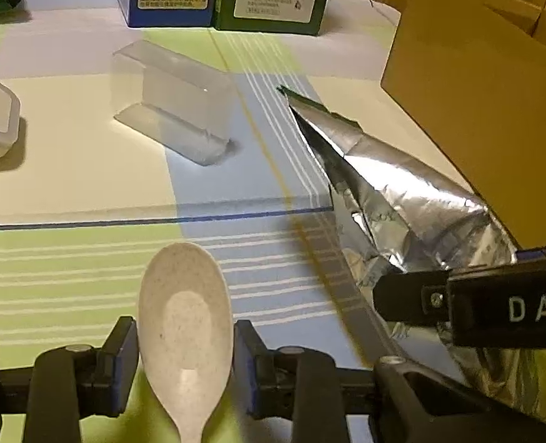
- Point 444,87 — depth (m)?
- 0.368 m
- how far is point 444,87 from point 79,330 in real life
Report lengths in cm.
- 33.5 cm
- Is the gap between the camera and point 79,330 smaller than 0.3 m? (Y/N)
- Y
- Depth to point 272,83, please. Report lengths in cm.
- 40.4 cm
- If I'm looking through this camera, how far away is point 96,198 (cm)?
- 25.5 cm
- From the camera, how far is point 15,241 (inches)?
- 8.6 in
